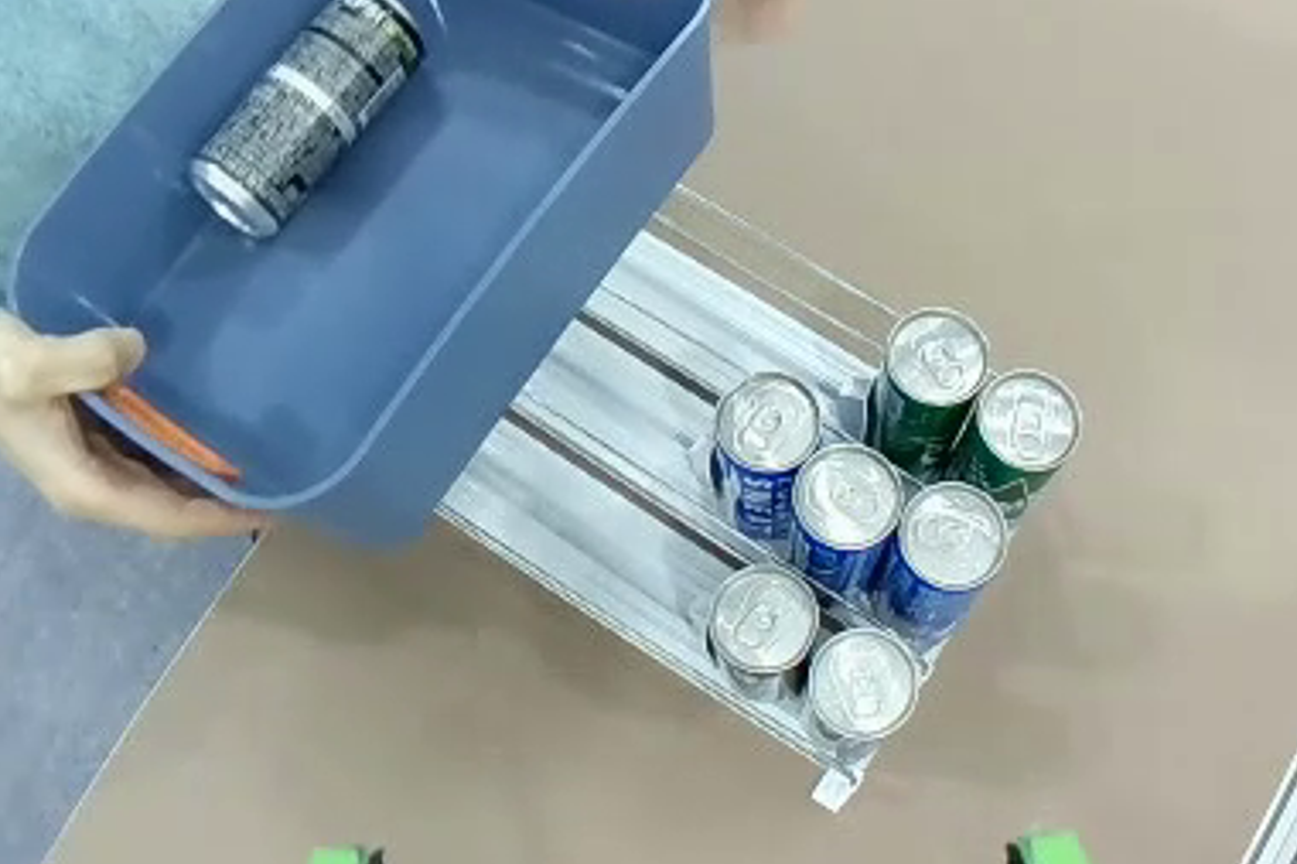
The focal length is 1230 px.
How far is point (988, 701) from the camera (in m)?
0.679
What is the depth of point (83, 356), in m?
0.452
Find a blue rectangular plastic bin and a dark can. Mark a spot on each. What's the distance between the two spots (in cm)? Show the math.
Blue rectangular plastic bin: pixel (343, 360), depth ≈ 54.6 cm
Dark can: pixel (844, 490), depth ≈ 56.7 cm
Gap in the image plane ≈ 23.8 cm
Depth gap = 56.7 - 54.6 = 2.1 cm
Distance = √(gap in the image plane² + depth gap²) = √(23.8² + 2.1²) = 23.9 cm
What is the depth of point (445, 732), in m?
0.684
